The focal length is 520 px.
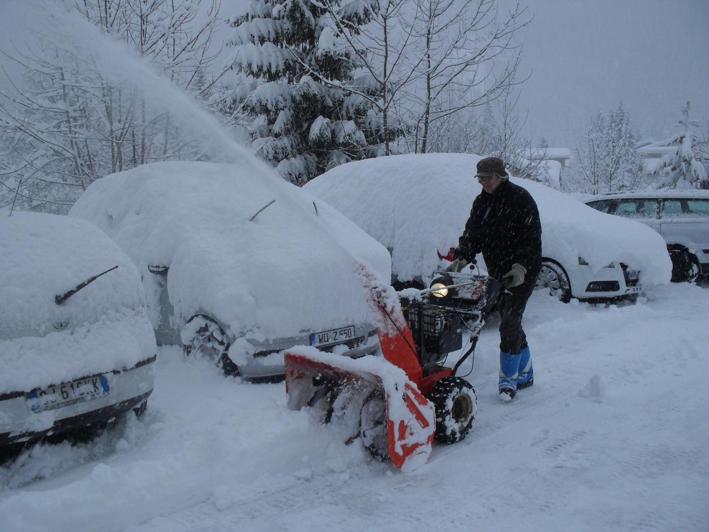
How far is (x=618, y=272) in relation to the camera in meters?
7.05

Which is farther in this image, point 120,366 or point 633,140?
point 633,140

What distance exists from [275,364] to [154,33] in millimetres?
7848

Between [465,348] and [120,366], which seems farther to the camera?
[465,348]

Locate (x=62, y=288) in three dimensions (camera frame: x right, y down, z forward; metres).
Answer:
(-1.62, 0.12, 2.90)

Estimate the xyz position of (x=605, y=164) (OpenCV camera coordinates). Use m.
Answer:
(14.14, -5.73, 29.42)

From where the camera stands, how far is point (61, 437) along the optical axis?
10.4ft

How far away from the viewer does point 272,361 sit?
160 inches

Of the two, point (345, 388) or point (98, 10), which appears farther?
point (98, 10)

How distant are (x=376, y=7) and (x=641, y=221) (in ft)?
25.8

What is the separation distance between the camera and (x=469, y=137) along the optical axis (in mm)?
17875

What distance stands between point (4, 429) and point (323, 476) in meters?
1.65

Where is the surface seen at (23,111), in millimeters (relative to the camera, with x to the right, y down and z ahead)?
(-5340, -2497, 8422)

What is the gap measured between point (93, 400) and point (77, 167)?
7236 mm

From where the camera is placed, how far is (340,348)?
14.5ft

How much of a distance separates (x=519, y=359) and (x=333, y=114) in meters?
12.6

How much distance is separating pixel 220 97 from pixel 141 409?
8942 millimetres

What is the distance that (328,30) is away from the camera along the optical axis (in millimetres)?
14125

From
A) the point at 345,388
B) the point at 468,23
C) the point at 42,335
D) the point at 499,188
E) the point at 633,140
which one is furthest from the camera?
the point at 633,140

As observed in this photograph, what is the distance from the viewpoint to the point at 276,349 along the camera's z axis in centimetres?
407

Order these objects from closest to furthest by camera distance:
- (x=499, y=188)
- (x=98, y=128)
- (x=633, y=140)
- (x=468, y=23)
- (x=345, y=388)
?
(x=345, y=388) < (x=499, y=188) < (x=98, y=128) < (x=468, y=23) < (x=633, y=140)

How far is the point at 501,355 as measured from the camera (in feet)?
13.3

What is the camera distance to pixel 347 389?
329 centimetres
